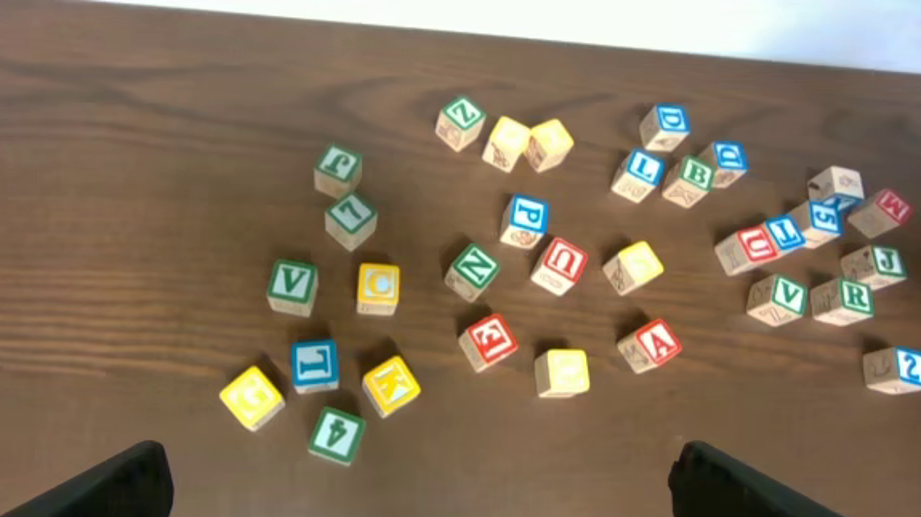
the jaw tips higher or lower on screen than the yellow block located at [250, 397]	lower
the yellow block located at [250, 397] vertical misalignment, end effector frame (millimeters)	down: 143
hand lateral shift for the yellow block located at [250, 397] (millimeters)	left: 110
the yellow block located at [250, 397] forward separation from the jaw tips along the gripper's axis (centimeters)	20.5
